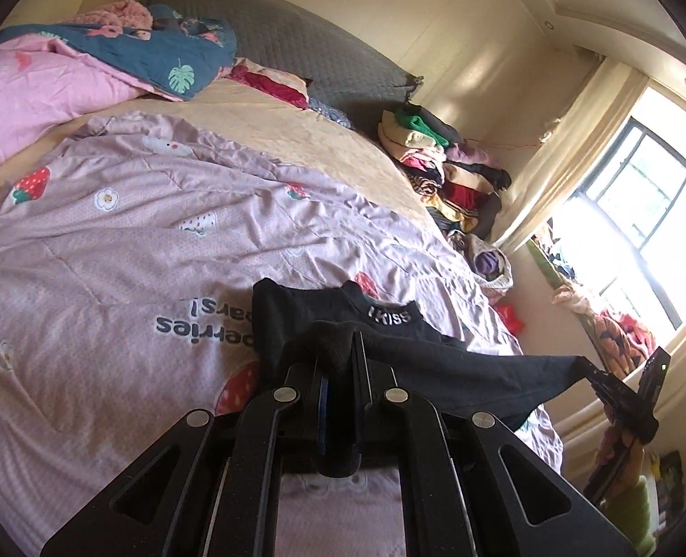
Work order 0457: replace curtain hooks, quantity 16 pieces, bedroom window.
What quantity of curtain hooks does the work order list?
16 pieces
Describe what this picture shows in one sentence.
A black garment is being handled by grippers on a bed with a pinkish, strawberry-patterned cover, with a pile of folded clothes and a bright window in the background.
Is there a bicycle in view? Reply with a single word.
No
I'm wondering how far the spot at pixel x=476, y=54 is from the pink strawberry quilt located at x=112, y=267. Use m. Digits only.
2.822
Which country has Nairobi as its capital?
Kenya
